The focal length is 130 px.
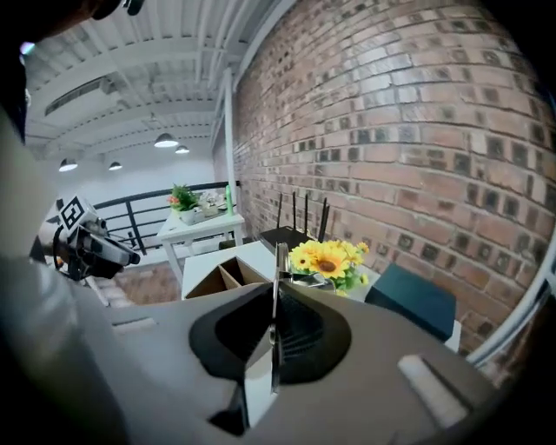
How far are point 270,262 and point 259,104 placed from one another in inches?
46.93

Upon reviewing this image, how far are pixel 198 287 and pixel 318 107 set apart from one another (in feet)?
2.52

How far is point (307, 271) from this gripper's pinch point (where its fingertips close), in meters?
0.17

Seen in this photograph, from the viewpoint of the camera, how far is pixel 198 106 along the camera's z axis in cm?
210.2

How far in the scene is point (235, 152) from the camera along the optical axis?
1711mm

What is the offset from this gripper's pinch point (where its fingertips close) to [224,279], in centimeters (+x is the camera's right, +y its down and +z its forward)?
(-12.0, 9.5, 18.6)

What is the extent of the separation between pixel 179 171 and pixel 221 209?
4653 mm

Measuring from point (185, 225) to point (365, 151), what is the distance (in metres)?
1.05

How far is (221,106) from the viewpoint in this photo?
6.621 ft

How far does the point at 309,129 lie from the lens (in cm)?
53.5

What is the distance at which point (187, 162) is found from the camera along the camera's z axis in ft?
13.53

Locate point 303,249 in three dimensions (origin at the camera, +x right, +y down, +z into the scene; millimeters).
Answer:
(67, 74, 316)

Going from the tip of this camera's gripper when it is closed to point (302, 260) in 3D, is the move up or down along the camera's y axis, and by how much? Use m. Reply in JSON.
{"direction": "down", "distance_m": 0.032}

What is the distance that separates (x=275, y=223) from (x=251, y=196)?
1.825 feet

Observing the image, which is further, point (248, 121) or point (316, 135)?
point (248, 121)

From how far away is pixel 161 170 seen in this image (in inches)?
145.51

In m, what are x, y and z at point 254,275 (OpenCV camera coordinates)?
(-0.051, 0.128, 0.284)

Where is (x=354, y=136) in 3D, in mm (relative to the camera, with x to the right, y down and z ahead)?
(271, -284, 369)

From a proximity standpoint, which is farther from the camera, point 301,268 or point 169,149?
point 169,149

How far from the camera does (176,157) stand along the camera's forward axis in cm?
384.9

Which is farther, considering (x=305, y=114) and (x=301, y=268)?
(x=305, y=114)

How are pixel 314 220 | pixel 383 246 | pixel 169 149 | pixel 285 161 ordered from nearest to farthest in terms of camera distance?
pixel 383 246 → pixel 314 220 → pixel 285 161 → pixel 169 149

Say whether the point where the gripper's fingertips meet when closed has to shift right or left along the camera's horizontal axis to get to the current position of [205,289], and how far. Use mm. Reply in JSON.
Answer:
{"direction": "left", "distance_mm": 166}

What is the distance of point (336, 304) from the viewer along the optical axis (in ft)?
0.21

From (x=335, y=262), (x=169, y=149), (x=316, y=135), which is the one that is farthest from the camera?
(x=169, y=149)

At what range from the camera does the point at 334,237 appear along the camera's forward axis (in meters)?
0.54

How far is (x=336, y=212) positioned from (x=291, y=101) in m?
0.65
